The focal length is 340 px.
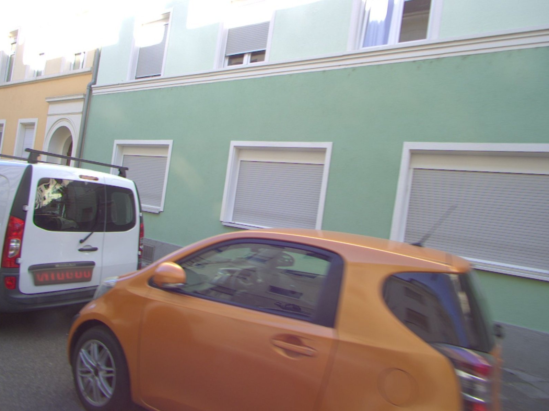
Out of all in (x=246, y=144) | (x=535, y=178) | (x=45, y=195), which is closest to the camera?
(x=45, y=195)

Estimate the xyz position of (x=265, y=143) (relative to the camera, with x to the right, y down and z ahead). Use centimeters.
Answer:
(-19, -115, 654)

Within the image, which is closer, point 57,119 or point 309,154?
point 309,154

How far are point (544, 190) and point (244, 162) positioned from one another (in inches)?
192

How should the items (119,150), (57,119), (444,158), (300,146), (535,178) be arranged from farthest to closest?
(57,119)
(119,150)
(300,146)
(444,158)
(535,178)

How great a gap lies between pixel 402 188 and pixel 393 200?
223 mm

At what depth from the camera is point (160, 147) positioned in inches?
323

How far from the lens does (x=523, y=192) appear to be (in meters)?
4.73

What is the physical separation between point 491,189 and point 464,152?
2.07ft

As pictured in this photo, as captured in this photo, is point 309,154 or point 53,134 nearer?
point 309,154

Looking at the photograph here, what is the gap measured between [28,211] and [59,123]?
8.51 metres

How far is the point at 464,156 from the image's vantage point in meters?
5.10

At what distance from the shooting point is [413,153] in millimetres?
5385

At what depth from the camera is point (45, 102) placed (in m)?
10.8

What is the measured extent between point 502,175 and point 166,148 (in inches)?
264

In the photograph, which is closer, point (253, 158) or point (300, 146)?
point (300, 146)

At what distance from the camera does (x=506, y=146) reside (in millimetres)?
4710

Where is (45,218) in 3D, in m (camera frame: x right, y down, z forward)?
(-2.33, 0.12, 3.35)

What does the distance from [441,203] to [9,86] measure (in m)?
14.7

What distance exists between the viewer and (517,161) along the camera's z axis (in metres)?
4.80

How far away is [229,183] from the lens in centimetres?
692

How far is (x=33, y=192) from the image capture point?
3325 mm

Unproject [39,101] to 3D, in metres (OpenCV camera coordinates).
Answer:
(-7.84, -3.33, 11.05)
